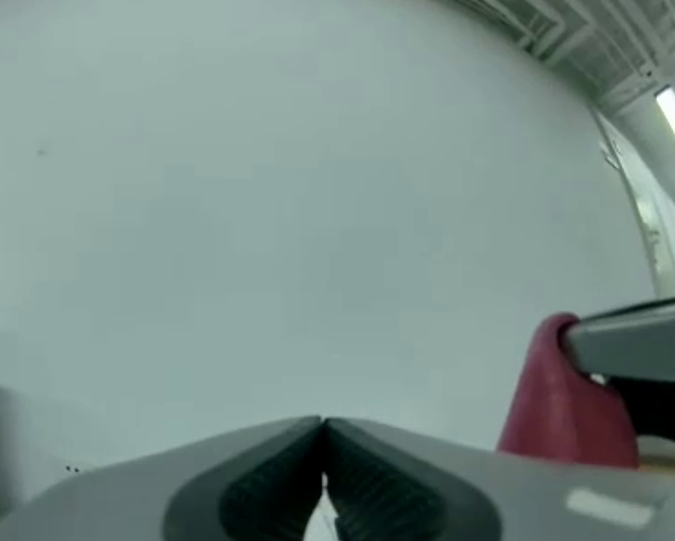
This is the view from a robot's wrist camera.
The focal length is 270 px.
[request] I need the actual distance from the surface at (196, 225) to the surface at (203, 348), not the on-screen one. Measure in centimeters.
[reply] 21.6 cm
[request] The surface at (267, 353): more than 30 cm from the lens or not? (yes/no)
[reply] yes
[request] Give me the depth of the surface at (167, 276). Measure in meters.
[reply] 0.413 m
